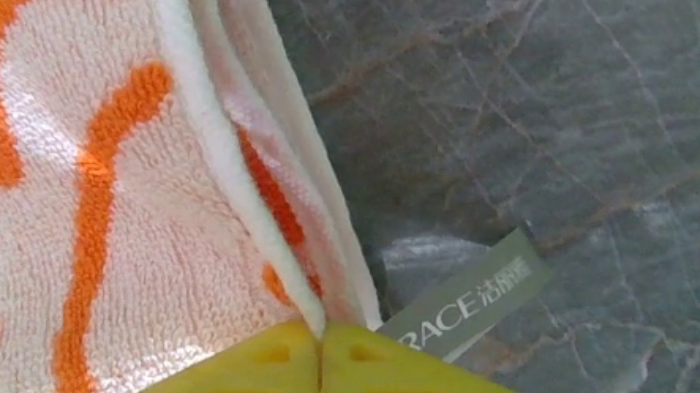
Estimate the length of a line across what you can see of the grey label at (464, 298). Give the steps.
Physical size ≈ 1.3 cm
Endpoints: (451, 280), (488, 329)
Size in the image = √((488 − 451)² + (329 − 280)²) = 61 px
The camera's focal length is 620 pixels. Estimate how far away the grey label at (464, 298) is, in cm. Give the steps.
Distance = focal length × physical size / size in the image = 620 × 1.3 / 61 = 13.2 cm
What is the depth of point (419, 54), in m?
0.122
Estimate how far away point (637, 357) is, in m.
0.134
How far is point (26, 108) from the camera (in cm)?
10.8
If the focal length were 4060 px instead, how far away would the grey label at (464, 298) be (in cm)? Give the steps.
Distance = focal length × physical size / size in the image = 4060 × 1.3 / 61 = 86.5 cm
